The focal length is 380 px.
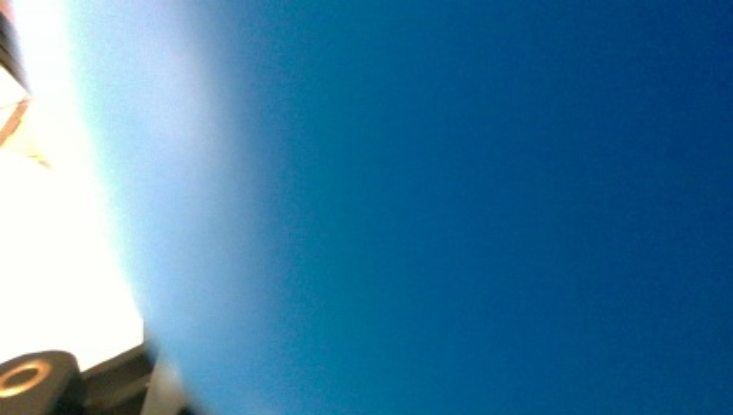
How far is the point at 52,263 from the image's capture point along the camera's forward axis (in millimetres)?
309

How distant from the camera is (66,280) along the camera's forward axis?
1.005ft

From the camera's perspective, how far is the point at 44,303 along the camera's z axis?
0.284m

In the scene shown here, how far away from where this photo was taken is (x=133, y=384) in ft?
0.210

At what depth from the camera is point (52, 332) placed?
27.4 centimetres

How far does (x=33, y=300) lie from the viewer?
0.925 ft

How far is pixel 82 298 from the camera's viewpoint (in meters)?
0.304

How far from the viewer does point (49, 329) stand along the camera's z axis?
10.77 inches

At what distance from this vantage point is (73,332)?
11.11 inches
